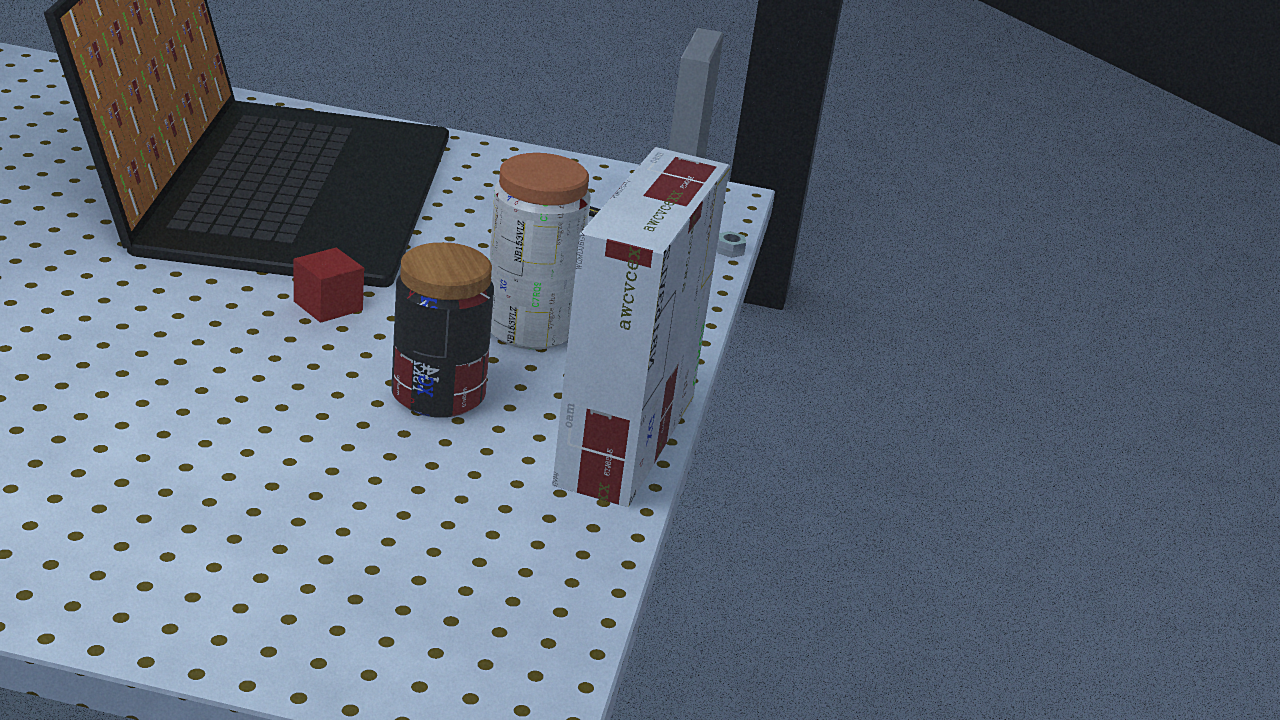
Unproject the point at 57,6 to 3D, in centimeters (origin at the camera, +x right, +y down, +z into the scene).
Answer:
(-46.6, -28.3, 129.4)

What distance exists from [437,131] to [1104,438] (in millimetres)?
1365

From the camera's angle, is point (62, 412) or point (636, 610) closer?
point (636, 610)

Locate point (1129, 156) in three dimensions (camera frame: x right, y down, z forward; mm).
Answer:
(1105, -460, 3651)

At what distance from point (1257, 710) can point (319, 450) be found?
1393 mm

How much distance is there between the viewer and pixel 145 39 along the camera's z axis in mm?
1461

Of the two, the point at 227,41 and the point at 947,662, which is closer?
the point at 947,662

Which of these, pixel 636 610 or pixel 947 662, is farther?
pixel 947 662

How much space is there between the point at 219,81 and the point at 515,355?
52.8 cm

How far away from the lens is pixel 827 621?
210.4 centimetres

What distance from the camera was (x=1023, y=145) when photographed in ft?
11.919

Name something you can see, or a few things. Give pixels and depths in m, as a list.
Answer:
- nut (731,244): 1.520 m
- box (637,323): 1.088 m

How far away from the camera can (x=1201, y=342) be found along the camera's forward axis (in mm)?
2907

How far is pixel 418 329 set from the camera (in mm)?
1191

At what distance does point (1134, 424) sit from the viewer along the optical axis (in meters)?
2.630

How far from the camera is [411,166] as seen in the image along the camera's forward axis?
158.9 centimetres

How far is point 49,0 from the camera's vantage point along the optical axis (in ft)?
12.135

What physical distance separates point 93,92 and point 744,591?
44.24 inches
